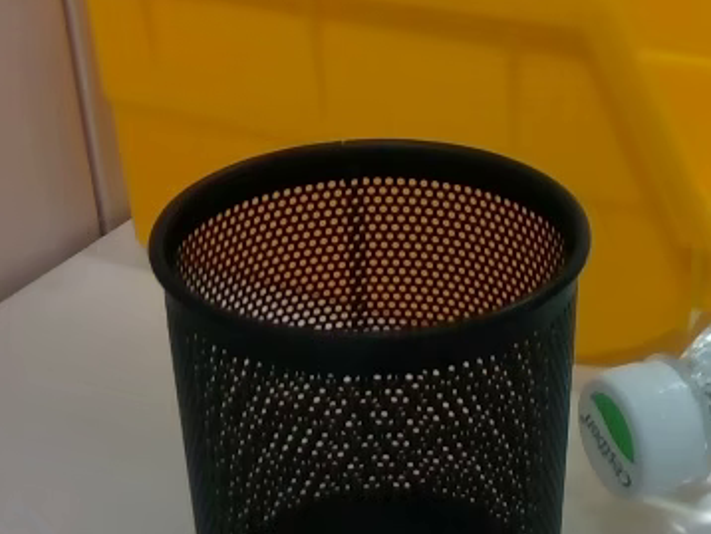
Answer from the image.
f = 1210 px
By how much does the camera's distance to point (300,88) exceed its distance to point (602,110), in inches? A rough figure will do.
Around 2 in deeper.
Compute the depth of point (388,306) in camera coordinates. (in inches) A rough figure will do.
It's about 11 in away.
Verify: point (710,265) has smaller depth from the camera than point (269,132).
yes
Find the real distance, not the image one, between point (388,306) and point (300,88). (in inches) A rough figure will do.
I'd say 4 in.
Work out how far point (215,370) is from the camera's viewpoint. (in inches) A rough figure will do.
8 in from the camera.
From the viewpoint of this shot, is point (485,519) under 5 in away?
no
